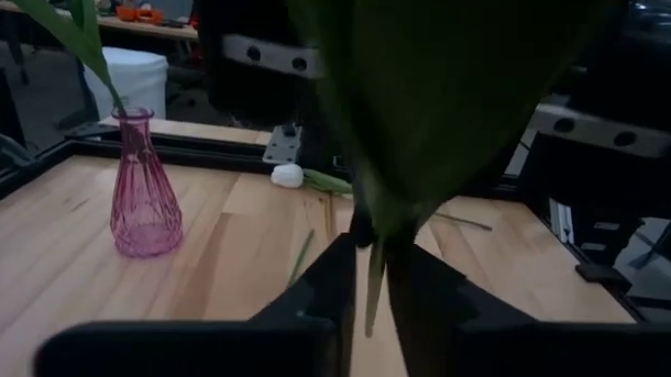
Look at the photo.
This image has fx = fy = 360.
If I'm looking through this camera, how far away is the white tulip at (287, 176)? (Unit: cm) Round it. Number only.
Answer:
54
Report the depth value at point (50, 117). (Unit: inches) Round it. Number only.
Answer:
103
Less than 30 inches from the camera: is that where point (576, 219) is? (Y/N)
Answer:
Y
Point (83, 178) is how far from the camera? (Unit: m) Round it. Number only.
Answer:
0.49
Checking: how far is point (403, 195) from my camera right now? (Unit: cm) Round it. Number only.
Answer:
8
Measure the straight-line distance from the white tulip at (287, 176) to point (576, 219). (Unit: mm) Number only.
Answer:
501
